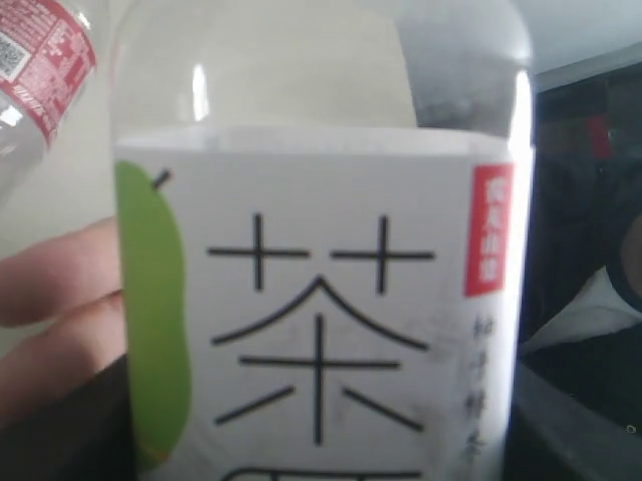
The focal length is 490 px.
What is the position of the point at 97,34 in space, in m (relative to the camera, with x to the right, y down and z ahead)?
(-0.089, -0.074, 0.201)

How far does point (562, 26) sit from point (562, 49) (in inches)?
5.74

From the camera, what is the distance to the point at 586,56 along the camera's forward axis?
38.82 inches

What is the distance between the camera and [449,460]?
60mm

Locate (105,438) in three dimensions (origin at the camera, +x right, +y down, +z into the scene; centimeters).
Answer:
(-2.8, 2.9, 6.6)

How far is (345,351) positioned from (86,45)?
0.184 metres

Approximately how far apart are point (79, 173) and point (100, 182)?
0.035 ft

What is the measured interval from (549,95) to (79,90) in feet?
3.775

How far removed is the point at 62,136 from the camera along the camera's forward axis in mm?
233

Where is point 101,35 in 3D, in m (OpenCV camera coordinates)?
(-0.090, -0.076, 0.206)

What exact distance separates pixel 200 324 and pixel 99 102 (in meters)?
0.229

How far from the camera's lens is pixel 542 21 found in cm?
72.0

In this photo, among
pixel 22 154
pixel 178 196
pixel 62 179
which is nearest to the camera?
pixel 178 196

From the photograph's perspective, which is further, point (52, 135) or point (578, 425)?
point (52, 135)

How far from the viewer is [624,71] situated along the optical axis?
1027 mm

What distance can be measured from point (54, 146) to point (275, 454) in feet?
0.706

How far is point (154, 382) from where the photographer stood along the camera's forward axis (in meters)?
0.064

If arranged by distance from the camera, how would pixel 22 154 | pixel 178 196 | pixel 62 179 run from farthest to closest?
1. pixel 62 179
2. pixel 22 154
3. pixel 178 196

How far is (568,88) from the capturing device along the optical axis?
3.705 feet

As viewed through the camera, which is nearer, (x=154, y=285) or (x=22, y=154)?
(x=154, y=285)

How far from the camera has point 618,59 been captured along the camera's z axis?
98.4 centimetres

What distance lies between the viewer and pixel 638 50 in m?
0.965

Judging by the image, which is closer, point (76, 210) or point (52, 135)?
point (52, 135)
